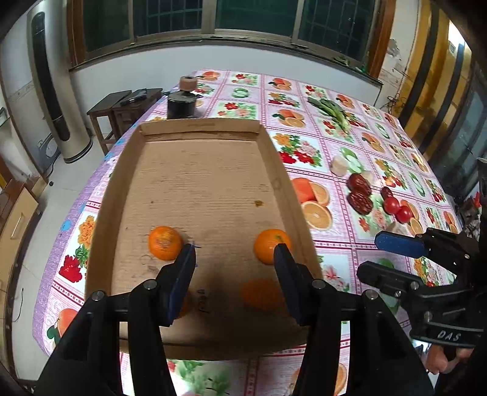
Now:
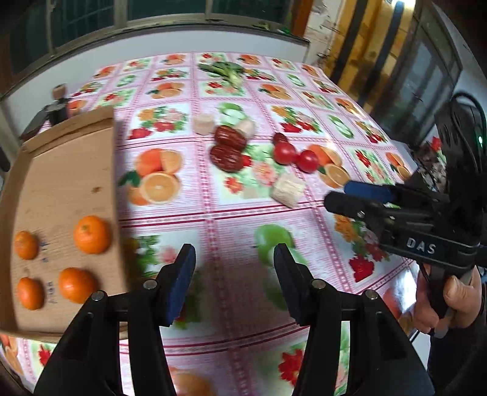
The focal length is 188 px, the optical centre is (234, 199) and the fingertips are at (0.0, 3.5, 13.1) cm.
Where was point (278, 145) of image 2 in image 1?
[388, 198]
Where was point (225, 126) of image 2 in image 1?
[358, 174]
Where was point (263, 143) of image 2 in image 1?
[375, 192]
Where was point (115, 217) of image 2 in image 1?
[297, 235]
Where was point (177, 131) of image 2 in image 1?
[316, 166]
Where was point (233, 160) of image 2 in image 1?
[368, 206]
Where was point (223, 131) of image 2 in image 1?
[359, 179]
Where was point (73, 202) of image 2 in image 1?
[230, 209]
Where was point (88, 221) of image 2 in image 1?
[279, 233]
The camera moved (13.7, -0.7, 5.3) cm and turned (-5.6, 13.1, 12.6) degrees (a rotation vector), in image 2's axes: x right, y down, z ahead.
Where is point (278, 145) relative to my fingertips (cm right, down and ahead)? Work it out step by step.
Same point in image 1: (388, 198)
Lens distortion: too large to triangulate
Depth ≈ 23.0 cm
Right of the camera ≈ 5.8 cm
Down from the camera ≈ -7.0 cm
From the fingertips = (right, down, depth) - fingertips = (5.8, -7.0, 23.0) - (0.0, 3.5, 13.1) = (5.8, -10.5, 9.9) cm
If I closed now, would that point be between the fingertips? no
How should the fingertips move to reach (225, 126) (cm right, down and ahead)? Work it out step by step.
Same point in image 1: (358, 174)
Lens distortion: too large to triangulate
Depth ≈ 22.9 cm
Right of the camera ≈ -1.2 cm
Down from the camera ≈ -9.4 cm
From the fingertips = (right, down, depth) - fingertips = (-1.2, -9.4, 22.9) - (0.0, 3.5, 13.1) = (-1.2, -12.9, 9.8) cm
If I closed now, would that point be between the fingertips? no
